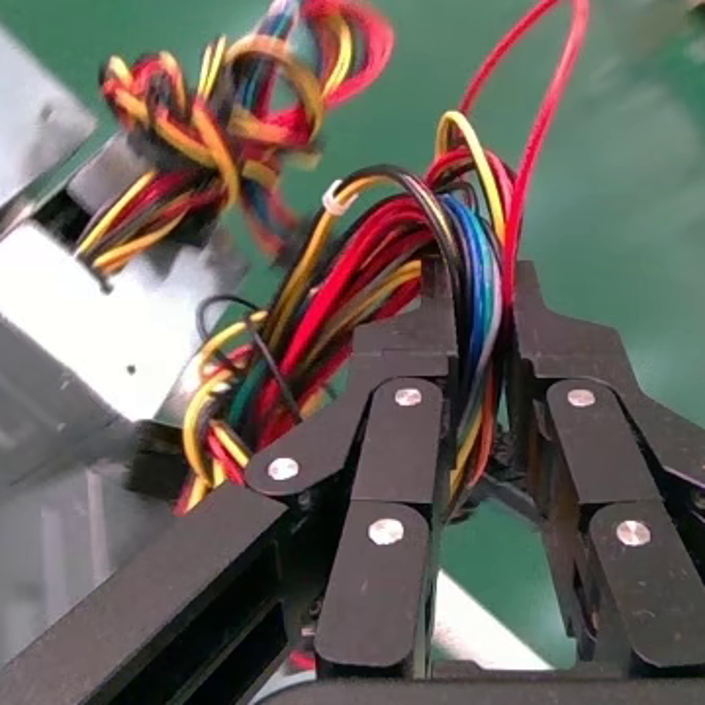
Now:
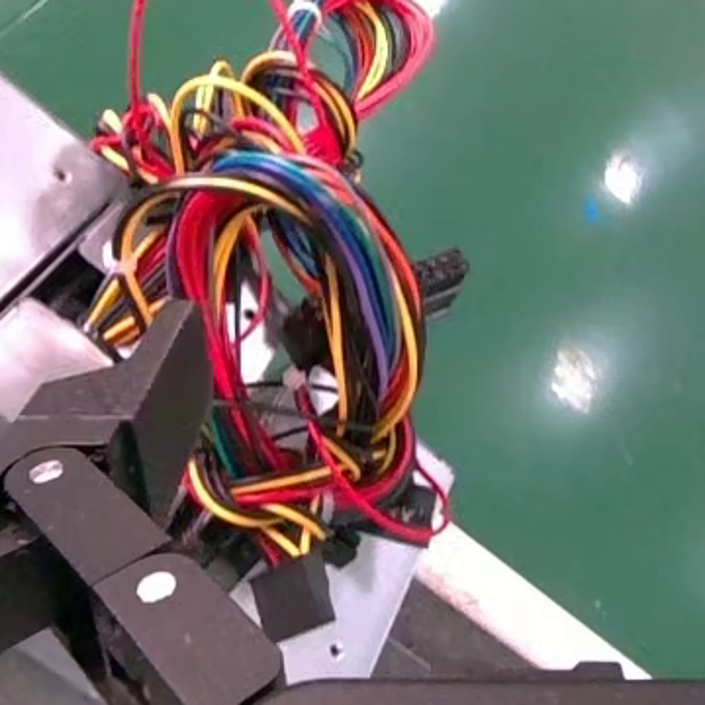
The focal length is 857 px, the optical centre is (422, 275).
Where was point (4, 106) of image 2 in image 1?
out of view
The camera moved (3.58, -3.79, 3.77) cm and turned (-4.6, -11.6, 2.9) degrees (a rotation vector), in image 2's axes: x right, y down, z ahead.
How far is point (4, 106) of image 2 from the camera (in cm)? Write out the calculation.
Match in image 1: out of view, so can't triangulate
Depth ≈ 22.9 cm
